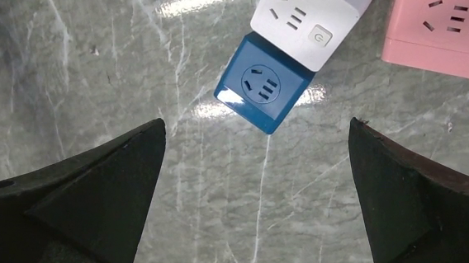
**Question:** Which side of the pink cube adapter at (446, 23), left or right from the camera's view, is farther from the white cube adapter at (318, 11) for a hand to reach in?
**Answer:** right

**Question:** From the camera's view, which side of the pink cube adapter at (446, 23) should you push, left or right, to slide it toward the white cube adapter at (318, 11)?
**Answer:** right

